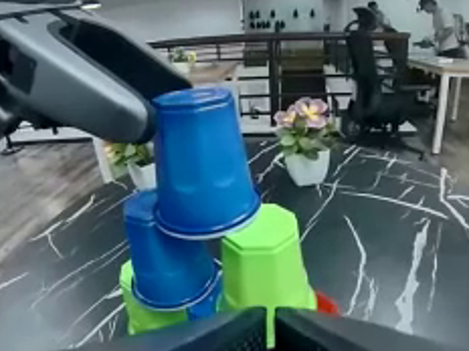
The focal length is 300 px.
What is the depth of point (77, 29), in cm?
16.7
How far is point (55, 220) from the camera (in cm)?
46.4
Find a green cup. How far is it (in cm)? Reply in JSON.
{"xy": [144, 321], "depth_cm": 24.6}
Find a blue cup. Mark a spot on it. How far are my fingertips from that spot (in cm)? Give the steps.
Where the fingertips would meet: pixel (256, 300), depth ≈ 10.7 cm
Blue cup: pixel (207, 194), depth ≈ 17.1 cm
Ahead = object depth − fingertip depth = 17.1 − 10.7 = 6.4 cm
Right of the fingertips ≈ -3.2 cm
Down from the fingertips ≈ -3.2 cm
Total distance = √(ahead² + right² + down²) = √(6.4² + (-3.2)² + (-3.2)²) = 7.8 cm
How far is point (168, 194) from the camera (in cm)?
17.6
